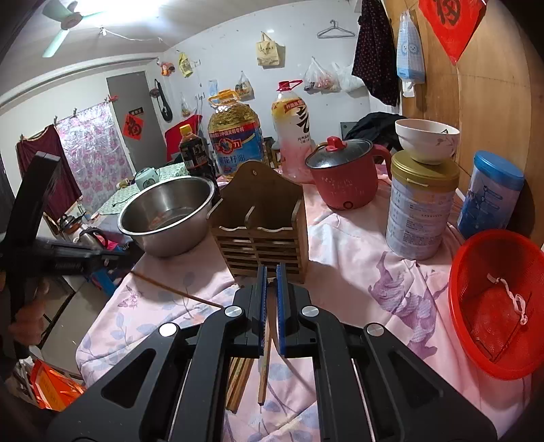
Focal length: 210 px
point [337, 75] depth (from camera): 1876 mm.
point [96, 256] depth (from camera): 149 mm.
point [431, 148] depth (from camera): 225 mm.
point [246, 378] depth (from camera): 222 mm.
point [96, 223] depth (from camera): 1508 mm.
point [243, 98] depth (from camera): 2351 mm.
